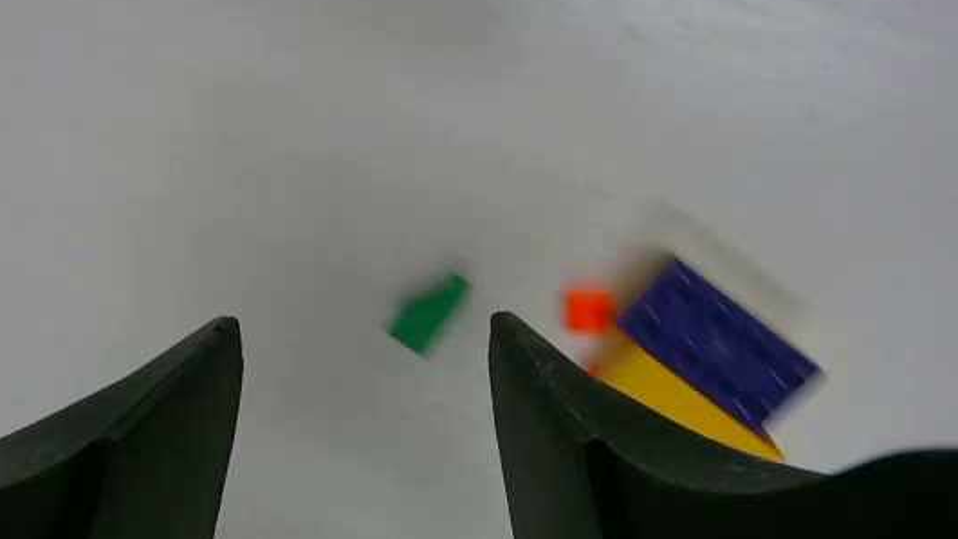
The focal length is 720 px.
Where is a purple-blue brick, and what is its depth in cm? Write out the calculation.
Location: (684, 321)
Endpoints: (689, 383), (745, 310)
Size in the image = sqrt((745 - 689)**2 + (383 - 310)**2) = 92 px
Physical size ~ 3.1 cm
Depth = focal length * physical size / size in the image = 720 * 3.1 / 92 = 24.3 cm
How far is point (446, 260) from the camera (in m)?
0.28
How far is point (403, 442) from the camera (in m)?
0.30
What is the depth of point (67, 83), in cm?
30.4
